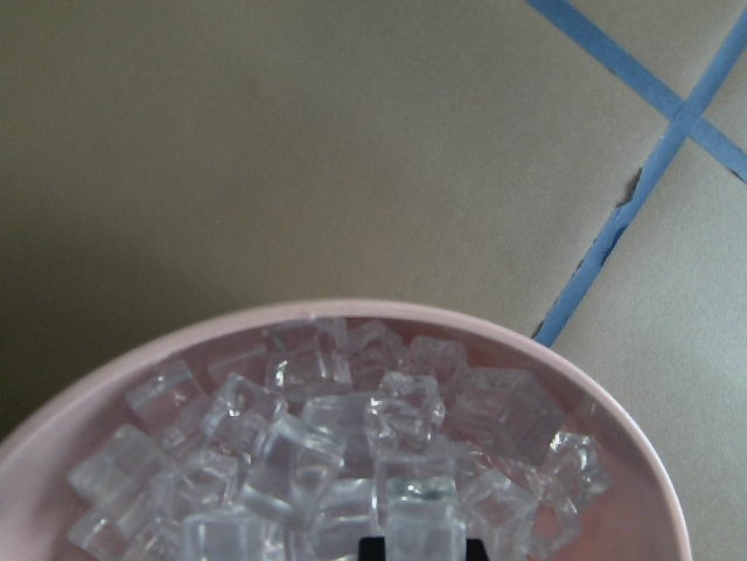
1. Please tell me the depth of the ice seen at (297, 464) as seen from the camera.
About 16.2 cm.
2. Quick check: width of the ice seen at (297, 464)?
About 2.4 cm.
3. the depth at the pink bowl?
About 16.1 cm.
